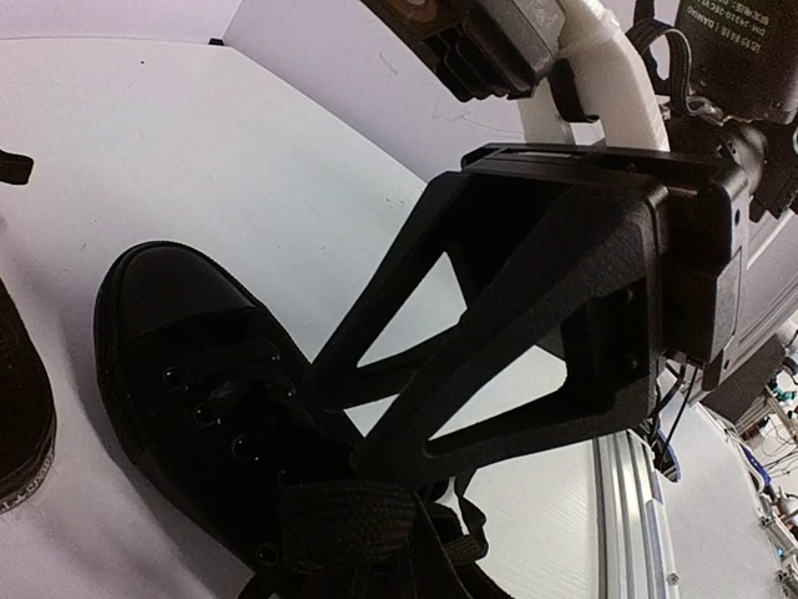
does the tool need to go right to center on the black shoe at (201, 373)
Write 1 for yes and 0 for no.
0
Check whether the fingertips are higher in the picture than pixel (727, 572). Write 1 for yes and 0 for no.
1
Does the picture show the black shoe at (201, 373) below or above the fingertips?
above
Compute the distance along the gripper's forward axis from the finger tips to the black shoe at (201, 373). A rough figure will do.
4 centimetres
